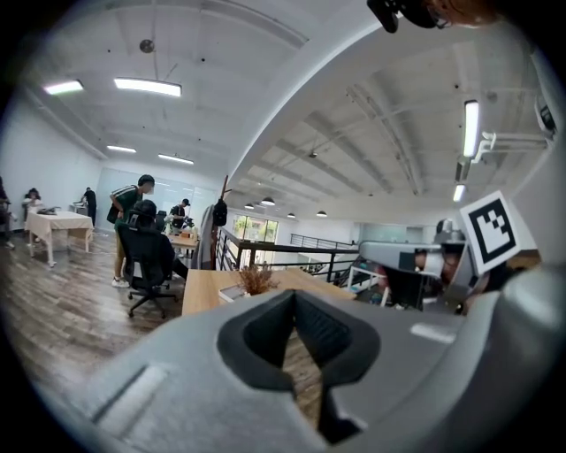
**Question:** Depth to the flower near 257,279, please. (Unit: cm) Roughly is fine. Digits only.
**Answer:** 63

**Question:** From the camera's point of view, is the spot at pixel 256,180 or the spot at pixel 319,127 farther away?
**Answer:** spot at pixel 256,180

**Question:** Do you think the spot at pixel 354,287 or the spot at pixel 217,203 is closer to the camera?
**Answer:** spot at pixel 217,203

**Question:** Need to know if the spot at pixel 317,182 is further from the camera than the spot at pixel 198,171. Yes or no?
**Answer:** yes

